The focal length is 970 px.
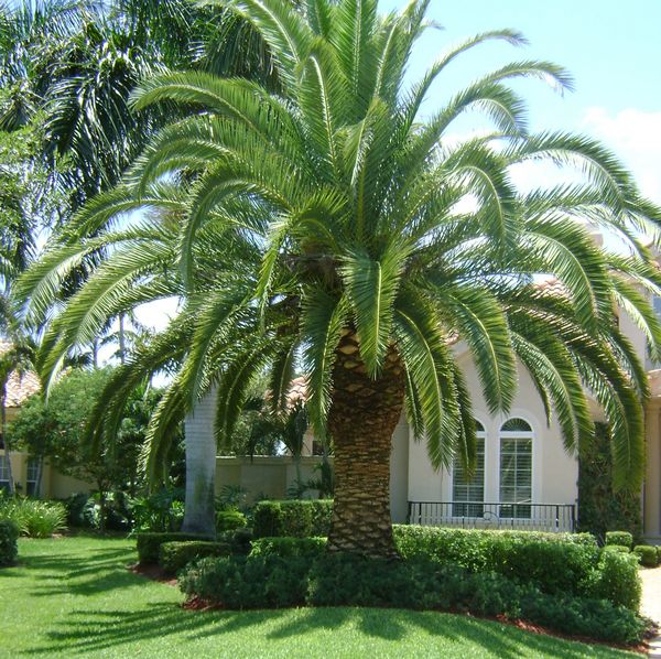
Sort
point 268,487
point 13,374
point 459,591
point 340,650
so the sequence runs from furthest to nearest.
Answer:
1. point 13,374
2. point 268,487
3. point 459,591
4. point 340,650

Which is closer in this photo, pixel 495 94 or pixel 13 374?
pixel 495 94

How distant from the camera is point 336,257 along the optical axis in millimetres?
11812

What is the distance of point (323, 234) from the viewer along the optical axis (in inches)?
460

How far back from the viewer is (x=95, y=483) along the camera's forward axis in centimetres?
2822

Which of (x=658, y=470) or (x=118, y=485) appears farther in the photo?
(x=118, y=485)

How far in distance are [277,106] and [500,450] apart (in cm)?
1035

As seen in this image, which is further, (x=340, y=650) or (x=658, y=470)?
(x=658, y=470)

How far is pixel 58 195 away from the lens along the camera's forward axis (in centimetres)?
1483

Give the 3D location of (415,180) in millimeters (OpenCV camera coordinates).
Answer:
(1055, -1845, 11938)

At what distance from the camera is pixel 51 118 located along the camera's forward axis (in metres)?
18.5

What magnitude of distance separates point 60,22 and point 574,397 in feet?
39.1

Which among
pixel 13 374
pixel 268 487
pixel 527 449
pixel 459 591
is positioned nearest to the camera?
pixel 459 591

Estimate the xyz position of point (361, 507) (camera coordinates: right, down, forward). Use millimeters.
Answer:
(418, 2367, 12852)

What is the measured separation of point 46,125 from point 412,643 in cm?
1241

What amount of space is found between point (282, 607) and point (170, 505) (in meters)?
10.4

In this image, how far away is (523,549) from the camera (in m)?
13.2

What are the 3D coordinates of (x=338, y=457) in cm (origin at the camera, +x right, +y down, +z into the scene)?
(11, 173, 1305)

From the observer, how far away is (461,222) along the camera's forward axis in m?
12.2

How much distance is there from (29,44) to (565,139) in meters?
10.4

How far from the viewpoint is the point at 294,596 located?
1173 cm

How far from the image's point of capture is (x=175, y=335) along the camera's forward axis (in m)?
13.1

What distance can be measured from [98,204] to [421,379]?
4.90 meters
